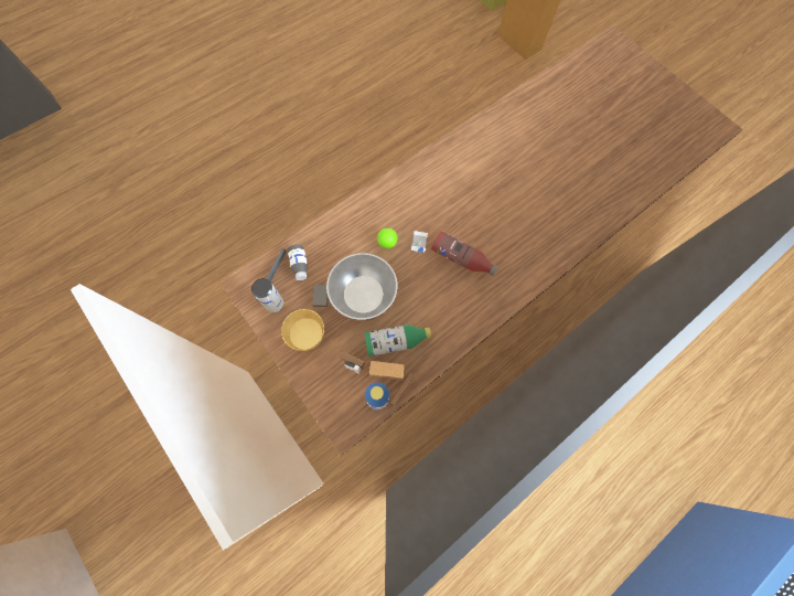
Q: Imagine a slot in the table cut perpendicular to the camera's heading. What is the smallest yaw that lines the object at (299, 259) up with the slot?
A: 76 degrees.
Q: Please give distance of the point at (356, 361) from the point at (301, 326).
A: 7.7 inches.
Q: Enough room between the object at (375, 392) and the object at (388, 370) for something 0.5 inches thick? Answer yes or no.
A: Yes.
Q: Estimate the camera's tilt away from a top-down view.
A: 19 degrees.
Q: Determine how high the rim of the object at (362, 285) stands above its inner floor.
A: 2.8 inches.
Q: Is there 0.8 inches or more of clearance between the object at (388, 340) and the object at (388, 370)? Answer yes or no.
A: No.
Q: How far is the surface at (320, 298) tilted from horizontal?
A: 0 degrees.
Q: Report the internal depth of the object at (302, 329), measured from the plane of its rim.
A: 1.8 inches.
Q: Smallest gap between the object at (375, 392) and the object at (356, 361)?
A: 2.2 inches.
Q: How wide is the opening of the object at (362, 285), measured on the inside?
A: 7.2 inches.
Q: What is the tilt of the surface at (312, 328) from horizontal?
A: 1 degree.
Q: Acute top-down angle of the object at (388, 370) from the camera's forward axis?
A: 87 degrees.
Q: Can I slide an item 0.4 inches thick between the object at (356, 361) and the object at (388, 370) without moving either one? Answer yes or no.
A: Yes.
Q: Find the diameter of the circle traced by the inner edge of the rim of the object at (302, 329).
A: 4.3 inches.
